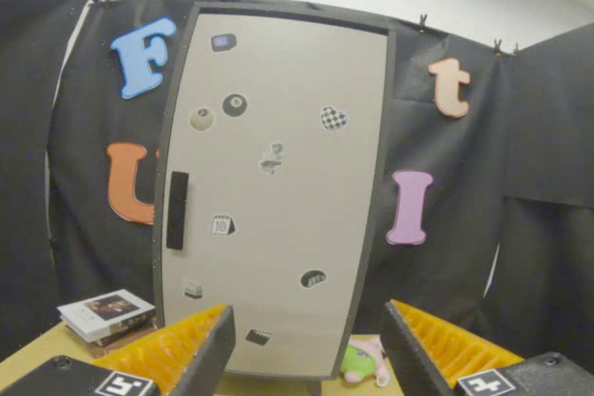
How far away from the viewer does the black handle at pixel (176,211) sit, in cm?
53.5 cm

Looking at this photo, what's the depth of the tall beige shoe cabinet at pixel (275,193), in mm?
548 mm

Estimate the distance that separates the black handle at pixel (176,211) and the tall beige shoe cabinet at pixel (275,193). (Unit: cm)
18.6 cm

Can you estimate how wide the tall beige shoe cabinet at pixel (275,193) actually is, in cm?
39.8 cm

